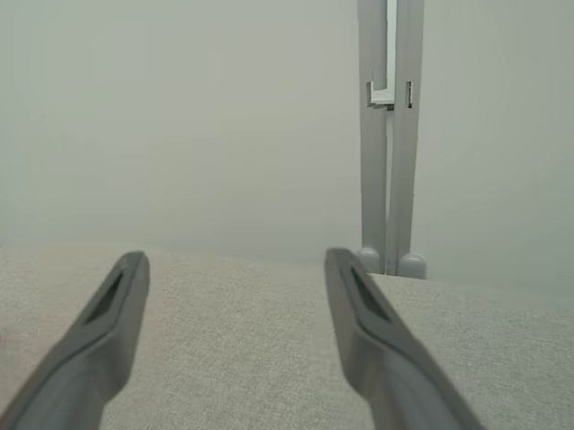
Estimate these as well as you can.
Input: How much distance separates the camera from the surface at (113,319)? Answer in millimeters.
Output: Roughly 82 mm.
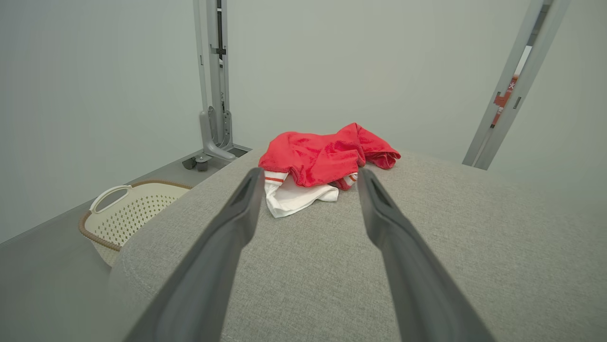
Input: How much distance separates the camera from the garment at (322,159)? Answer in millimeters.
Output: Roughly 353 mm.
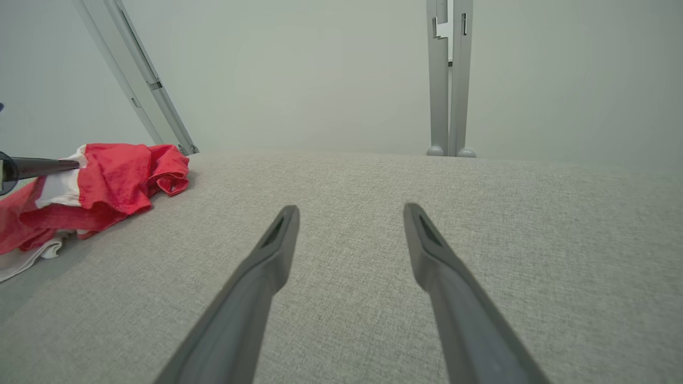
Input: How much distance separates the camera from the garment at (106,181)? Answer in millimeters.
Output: Roughly 324 mm.
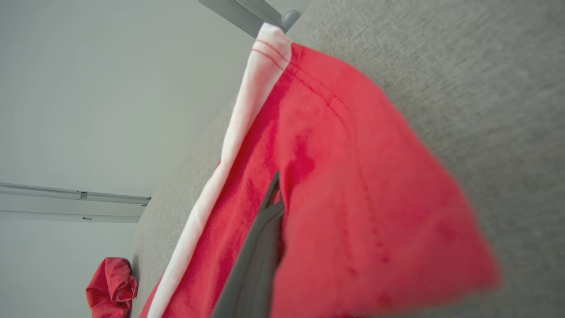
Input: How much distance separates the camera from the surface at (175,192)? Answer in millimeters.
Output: Roughly 304 mm.
